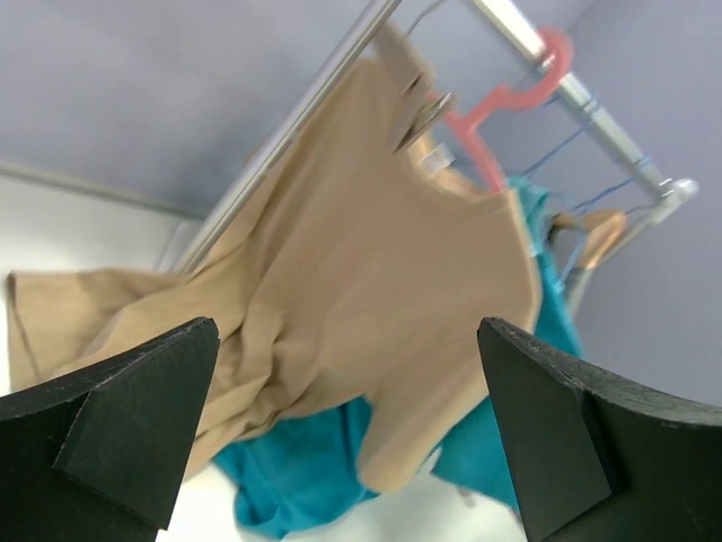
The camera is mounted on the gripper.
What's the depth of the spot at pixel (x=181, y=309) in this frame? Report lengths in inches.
20.6
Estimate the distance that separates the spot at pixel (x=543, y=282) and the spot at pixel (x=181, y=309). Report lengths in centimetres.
41.1
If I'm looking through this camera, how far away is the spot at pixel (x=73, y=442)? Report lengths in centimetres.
7.8
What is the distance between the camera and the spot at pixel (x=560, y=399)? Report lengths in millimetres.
92
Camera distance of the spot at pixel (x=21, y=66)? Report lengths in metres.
0.510
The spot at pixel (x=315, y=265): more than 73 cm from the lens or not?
No.
